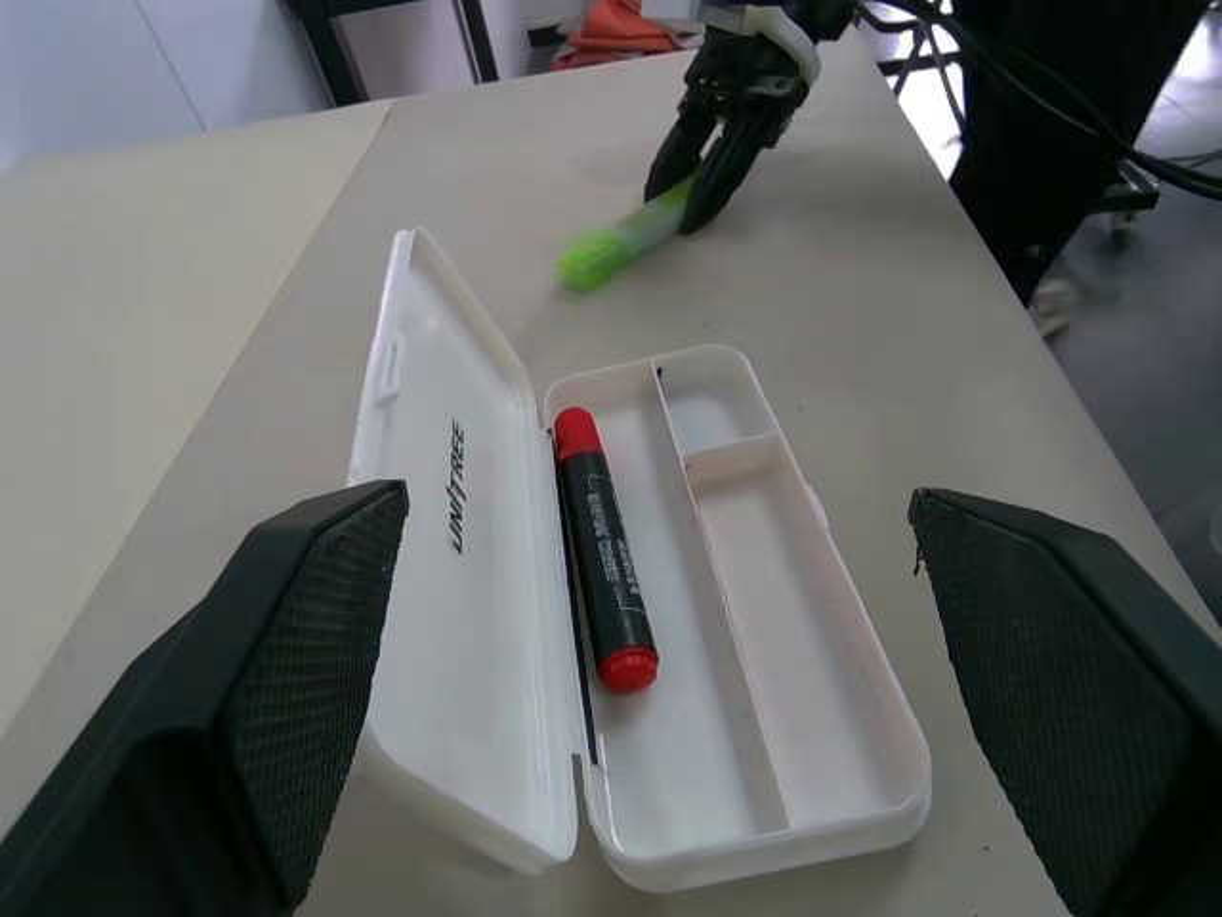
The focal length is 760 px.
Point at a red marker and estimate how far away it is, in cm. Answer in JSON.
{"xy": [617, 621], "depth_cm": 20.5}
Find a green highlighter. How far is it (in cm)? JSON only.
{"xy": [604, 249], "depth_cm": 37.0}
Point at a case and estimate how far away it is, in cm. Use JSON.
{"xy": [774, 753], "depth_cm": 18.9}
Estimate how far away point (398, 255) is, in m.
0.21
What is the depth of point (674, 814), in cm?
18.4
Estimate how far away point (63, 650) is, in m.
0.27
